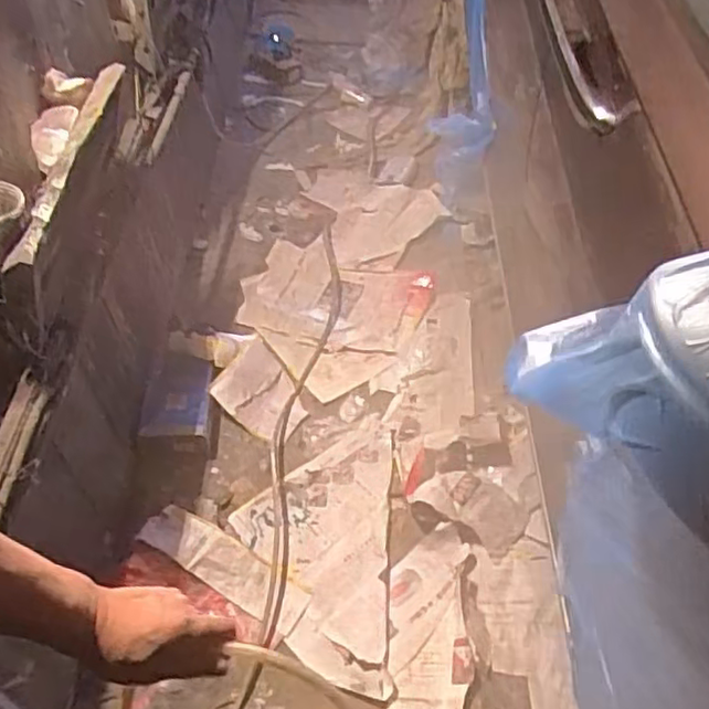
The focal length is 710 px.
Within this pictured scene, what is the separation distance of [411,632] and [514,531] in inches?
12.87

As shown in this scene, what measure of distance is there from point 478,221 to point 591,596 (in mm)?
1656

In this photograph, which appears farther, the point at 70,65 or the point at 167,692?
the point at 70,65

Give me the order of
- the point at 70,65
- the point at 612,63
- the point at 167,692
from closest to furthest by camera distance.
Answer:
the point at 612,63, the point at 167,692, the point at 70,65

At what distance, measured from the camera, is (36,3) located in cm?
148.7

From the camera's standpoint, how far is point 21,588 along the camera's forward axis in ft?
1.788

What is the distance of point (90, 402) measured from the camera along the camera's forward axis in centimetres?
169.0

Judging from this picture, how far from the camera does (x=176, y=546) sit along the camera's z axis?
1.585 metres

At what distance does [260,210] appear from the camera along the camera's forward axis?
103.73 inches

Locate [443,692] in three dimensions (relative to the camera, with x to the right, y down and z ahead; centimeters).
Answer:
(17.6, 67.0, 139.1)

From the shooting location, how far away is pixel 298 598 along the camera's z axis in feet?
5.097

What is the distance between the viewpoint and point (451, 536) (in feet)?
5.227

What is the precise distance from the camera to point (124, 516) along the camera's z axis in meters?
1.605

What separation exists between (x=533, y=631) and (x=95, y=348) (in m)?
1.177

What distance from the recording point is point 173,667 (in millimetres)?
625

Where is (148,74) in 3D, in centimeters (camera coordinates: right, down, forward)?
(-56.3, -76.5, 196.2)

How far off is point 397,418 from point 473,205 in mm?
903

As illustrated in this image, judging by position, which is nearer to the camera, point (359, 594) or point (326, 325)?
point (359, 594)

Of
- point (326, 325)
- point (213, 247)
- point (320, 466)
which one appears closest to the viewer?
point (320, 466)

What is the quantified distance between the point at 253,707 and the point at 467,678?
430mm

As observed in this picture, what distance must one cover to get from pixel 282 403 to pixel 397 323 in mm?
460

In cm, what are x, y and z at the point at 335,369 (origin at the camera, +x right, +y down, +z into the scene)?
(-5.6, 4.3, 204.4)
